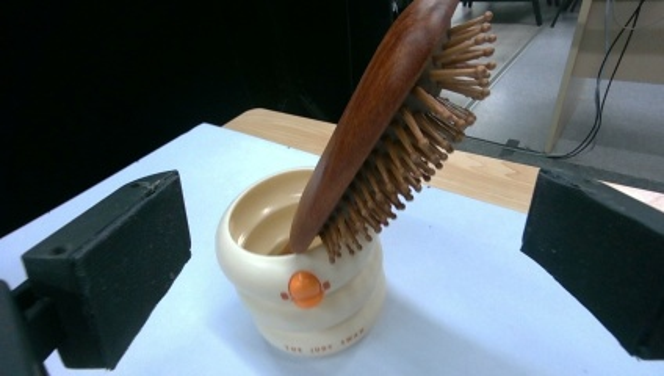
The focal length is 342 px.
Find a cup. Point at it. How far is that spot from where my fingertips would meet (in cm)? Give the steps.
Where the fingertips would meet: pixel (358, 207), depth ≈ 11.2 cm
Cup: pixel (303, 275), depth ≈ 17.6 cm
Forward = object depth − fingertip depth = 17.6 − 11.2 = 6.4 cm
Right of the fingertips ≈ -2.4 cm
Down from the fingertips ≈ 3.9 cm
Distance = √(forward² + right² + down²) = √(6.4² + (-2.4)² + 3.9²) = 7.9 cm
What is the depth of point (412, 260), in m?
0.286
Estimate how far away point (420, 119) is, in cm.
11.3
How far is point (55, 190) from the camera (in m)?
1.041
